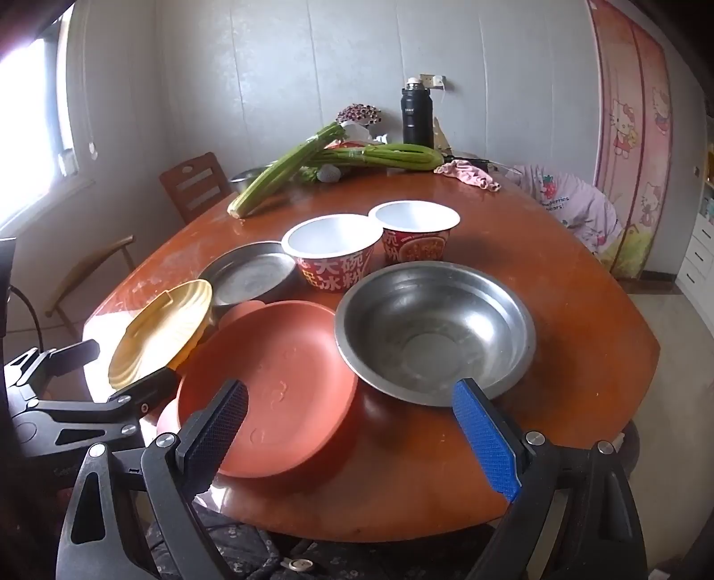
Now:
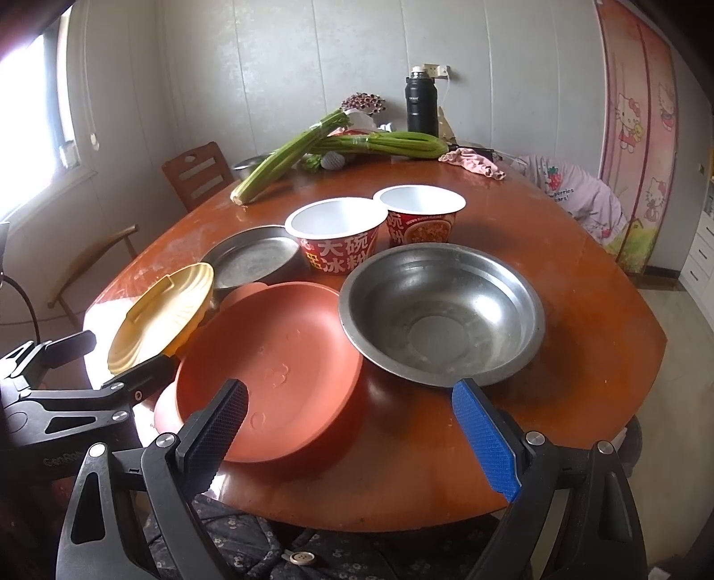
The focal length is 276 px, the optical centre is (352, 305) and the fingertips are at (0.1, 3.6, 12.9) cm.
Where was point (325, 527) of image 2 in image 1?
[323, 537]
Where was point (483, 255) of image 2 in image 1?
[476, 273]
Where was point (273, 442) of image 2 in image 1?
[272, 458]
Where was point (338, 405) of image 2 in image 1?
[335, 422]
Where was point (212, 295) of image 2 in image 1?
[211, 312]
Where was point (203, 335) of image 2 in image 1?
[203, 352]
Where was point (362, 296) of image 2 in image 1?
[357, 316]
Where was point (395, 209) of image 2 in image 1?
[390, 227]
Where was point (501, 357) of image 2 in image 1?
[493, 373]
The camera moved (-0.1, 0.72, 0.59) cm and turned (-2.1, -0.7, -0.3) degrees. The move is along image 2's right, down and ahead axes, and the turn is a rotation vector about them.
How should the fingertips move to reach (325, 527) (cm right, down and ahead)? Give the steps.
In image 1: (323, 537)
Lens distortion: too large to triangulate
Depth by eye ≈ 11.3 cm
Right of the camera ≈ -1.4 cm
Down from the camera ≈ 12.0 cm
From the fingertips = (right, down, depth) − fingertips = (-1.4, 12.0, 11.3) − (0.1, 3.6, 12.9) = (-1.5, 8.4, -1.6) cm
Would the fingertips close on that exact spot? no
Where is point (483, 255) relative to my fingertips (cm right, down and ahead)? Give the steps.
In image 1: (476, 273)
Lens distortion: small
Without the rotation = (476, 273) rotated by (2.1, 0.7, 0.3) degrees = (481, 263)
Shift in y = 263 − 255 = 8 px, too small to triangulate
Depth by eye ≈ 21.4 cm
Right of the camera ≈ 11.3 cm
Down from the camera ≈ -4.3 cm
From the fingertips = (right, down, depth) − fingertips = (11.3, -4.3, 21.4) − (0.1, 3.6, 12.9) = (11.2, -7.9, 8.5) cm
Would the fingertips close on that exact spot? no
